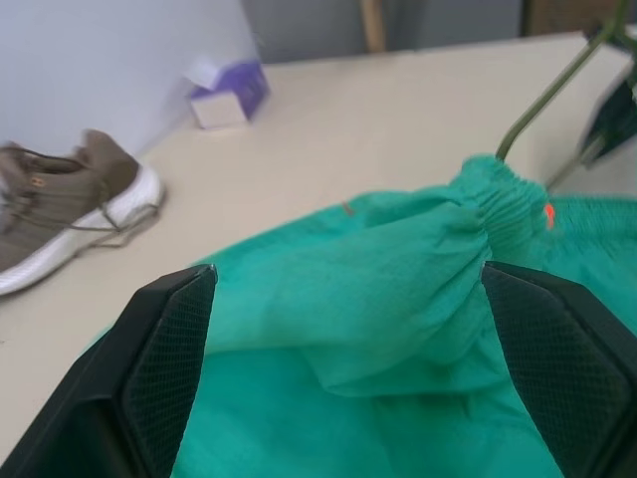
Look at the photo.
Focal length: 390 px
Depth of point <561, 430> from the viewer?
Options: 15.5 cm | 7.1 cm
7.1 cm
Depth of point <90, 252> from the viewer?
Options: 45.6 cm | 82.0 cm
45.6 cm
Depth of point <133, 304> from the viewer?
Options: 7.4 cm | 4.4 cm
7.4 cm
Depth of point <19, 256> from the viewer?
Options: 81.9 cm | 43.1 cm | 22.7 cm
43.1 cm
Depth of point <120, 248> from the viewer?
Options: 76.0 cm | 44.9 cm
44.9 cm
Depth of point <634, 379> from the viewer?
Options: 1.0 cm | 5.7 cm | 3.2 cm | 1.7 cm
5.7 cm
